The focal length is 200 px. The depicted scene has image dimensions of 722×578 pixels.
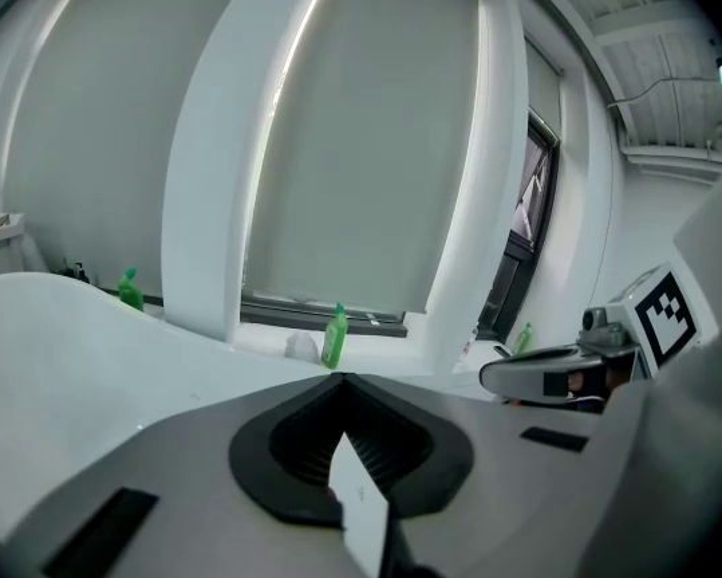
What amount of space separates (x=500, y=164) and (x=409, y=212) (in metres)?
0.37

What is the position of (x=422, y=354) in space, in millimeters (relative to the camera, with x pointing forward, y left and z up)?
(868, -274, -290)

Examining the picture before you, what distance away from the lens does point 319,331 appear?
33.38 inches

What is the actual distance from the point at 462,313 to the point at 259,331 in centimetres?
76.4

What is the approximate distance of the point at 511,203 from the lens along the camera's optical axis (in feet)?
1.91

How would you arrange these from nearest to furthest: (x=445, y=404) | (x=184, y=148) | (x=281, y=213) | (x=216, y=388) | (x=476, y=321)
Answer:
(x=445, y=404), (x=184, y=148), (x=216, y=388), (x=281, y=213), (x=476, y=321)

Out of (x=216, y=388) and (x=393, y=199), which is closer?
(x=216, y=388)

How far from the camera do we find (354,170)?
0.59 metres

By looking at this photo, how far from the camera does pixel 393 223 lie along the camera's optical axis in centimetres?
69.2

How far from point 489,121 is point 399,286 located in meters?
0.74

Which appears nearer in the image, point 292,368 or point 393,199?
point 292,368

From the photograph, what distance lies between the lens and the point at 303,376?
505 millimetres

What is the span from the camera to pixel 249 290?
64.0cm

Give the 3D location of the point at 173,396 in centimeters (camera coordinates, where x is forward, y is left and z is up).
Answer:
(42.3, 55.2, -33.8)

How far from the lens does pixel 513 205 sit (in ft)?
1.93

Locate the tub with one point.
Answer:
(30,338)

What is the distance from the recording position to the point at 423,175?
2.158 ft

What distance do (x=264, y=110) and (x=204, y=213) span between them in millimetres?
328
